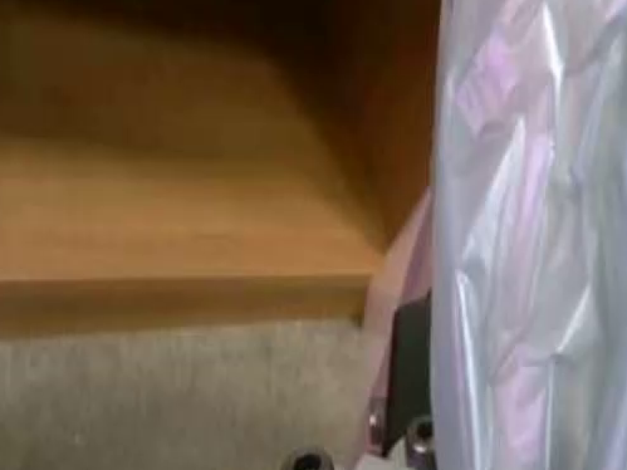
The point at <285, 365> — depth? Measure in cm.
52.6 cm
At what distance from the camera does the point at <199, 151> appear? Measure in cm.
51.8 cm
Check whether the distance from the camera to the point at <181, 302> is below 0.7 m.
yes
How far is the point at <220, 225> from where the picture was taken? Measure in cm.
48.8 cm
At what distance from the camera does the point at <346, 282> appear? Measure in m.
0.518 m
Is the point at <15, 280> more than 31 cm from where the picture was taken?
yes
